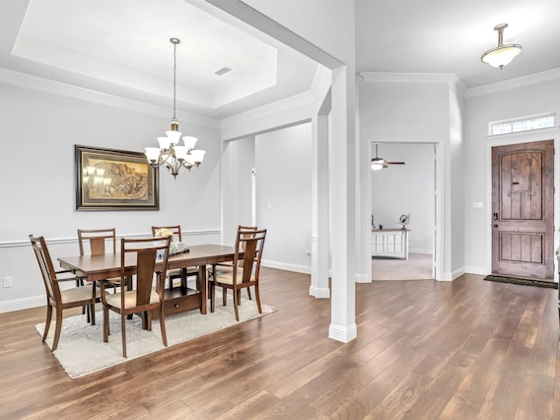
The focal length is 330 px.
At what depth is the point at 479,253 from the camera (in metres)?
5.70

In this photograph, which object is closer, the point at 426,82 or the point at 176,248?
the point at 176,248

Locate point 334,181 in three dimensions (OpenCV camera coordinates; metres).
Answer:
(0.51, -0.26, 3.02)

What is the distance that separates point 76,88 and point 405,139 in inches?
192

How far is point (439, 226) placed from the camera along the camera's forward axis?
529cm

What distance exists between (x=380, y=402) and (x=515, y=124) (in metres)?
5.42

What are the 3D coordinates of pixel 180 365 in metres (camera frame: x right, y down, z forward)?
(-0.77, 1.21, 2.53)

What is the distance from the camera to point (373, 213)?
9.58 m

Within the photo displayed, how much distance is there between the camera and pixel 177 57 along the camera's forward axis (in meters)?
4.13

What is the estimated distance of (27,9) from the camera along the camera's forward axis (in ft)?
9.37

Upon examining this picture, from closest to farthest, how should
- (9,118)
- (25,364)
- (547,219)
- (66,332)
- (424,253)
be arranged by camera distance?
(25,364) → (66,332) → (9,118) → (547,219) → (424,253)

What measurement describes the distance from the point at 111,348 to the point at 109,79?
3372 millimetres

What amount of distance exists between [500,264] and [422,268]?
130 centimetres

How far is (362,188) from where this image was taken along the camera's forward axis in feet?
17.0

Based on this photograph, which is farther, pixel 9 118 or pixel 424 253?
pixel 424 253

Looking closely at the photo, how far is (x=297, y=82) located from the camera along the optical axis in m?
4.37

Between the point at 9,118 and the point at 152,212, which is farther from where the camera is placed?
the point at 152,212

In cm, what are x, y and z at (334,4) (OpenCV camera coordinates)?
(48, -180, 285)

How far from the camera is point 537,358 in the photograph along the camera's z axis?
256cm

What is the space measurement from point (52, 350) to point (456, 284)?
202 inches

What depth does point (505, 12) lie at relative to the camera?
11.3 ft

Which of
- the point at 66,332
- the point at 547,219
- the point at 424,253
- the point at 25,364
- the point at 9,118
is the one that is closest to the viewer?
the point at 25,364

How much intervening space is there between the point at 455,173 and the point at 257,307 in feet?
13.1
